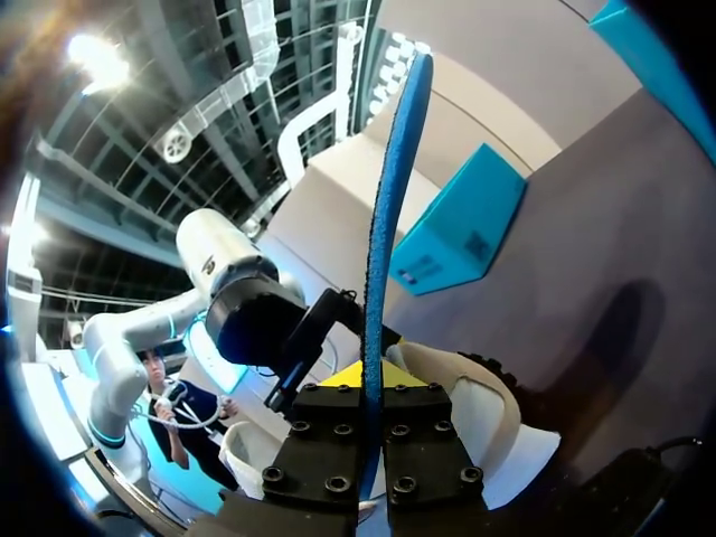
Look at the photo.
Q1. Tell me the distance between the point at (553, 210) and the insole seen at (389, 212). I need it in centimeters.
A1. 34.1

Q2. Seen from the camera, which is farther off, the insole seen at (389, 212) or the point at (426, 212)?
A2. point at (426, 212)

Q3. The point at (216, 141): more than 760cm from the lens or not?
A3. No.

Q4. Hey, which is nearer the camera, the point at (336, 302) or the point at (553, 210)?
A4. point at (336, 302)

